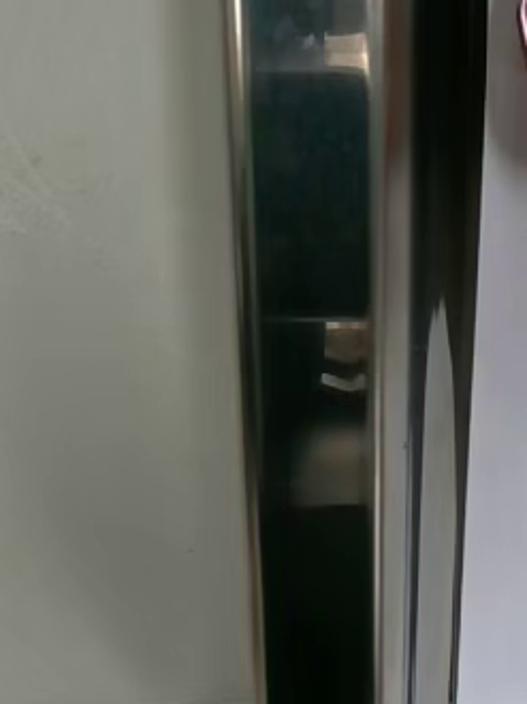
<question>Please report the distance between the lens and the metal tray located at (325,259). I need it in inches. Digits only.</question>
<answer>2.6</answer>
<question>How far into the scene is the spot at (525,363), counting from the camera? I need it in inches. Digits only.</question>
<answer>3.9</answer>
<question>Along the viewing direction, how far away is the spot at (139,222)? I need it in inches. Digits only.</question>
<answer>3.9</answer>
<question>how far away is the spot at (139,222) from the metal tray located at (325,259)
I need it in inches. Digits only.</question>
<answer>1.5</answer>
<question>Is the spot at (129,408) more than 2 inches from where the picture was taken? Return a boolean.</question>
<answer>true</answer>
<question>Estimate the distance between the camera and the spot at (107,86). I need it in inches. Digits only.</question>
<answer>3.8</answer>
